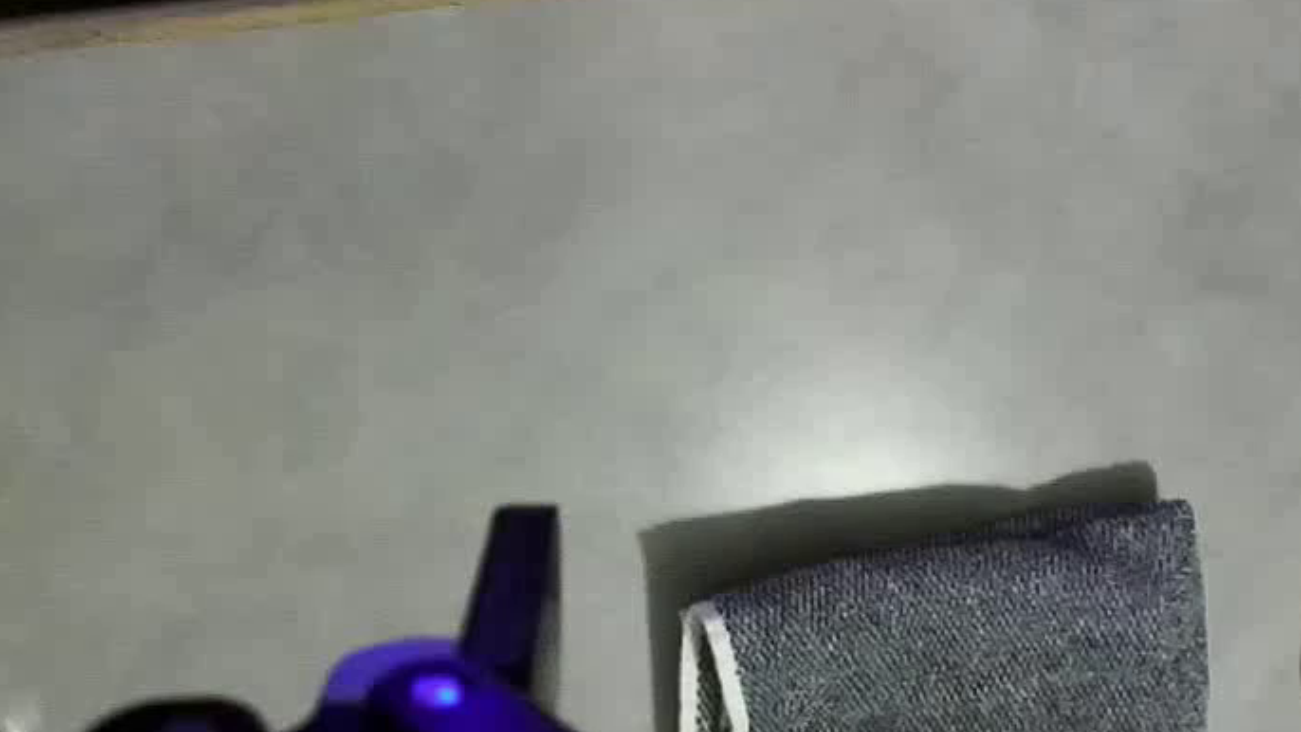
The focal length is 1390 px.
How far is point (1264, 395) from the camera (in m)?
0.577
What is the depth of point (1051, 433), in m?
0.565
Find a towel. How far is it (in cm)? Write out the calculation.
Pixel: (949, 683)
Edges: (681, 682), (1205, 682)
Span in the image = 1205 - 681 = 524 px
Physical span: about 20.8 cm
Depth = focal length * physical span / span in the image = 1390 * 20.8 / 524 = 55.2 cm
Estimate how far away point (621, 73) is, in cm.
49.9
